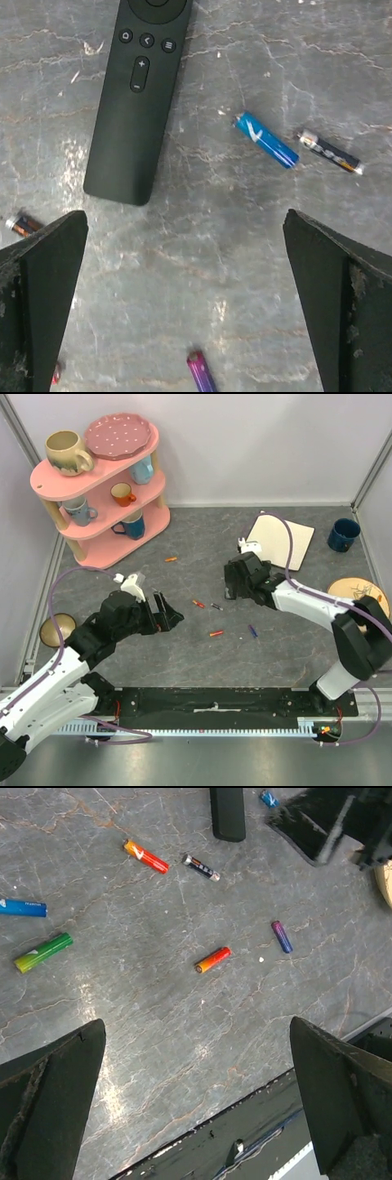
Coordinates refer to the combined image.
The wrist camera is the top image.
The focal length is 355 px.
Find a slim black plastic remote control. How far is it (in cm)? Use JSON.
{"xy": [139, 84], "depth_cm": 19.2}
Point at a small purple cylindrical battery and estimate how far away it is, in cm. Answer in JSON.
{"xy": [199, 371], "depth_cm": 21.7}
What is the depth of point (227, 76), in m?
0.205
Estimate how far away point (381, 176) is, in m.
0.212
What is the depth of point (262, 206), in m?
0.213
